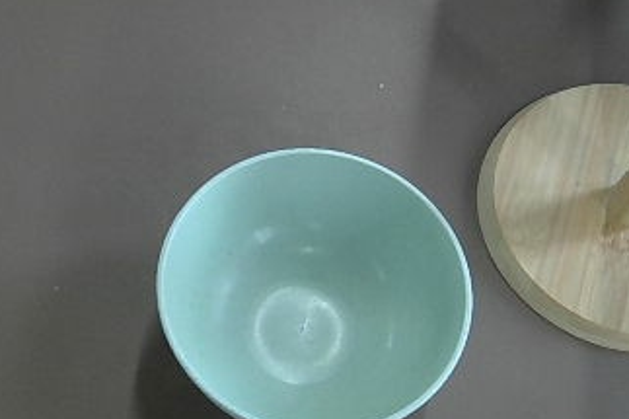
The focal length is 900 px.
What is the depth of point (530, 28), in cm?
50.7
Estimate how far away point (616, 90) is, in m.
0.482
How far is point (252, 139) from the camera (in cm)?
47.3
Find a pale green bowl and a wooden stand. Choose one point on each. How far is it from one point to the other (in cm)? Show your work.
Pale green bowl: pixel (316, 295), depth: about 42.7 cm
Wooden stand: pixel (622, 205), depth: about 44.0 cm
Difference in the image plane: about 15.7 cm
Depth difference = 44.0 - 42.7 = 1.3 cm
Distance = sqrt(difference in the image plane^2 + depth difference^2) = sqrt(15.7^2 + 1.3^2) = 15.8 cm
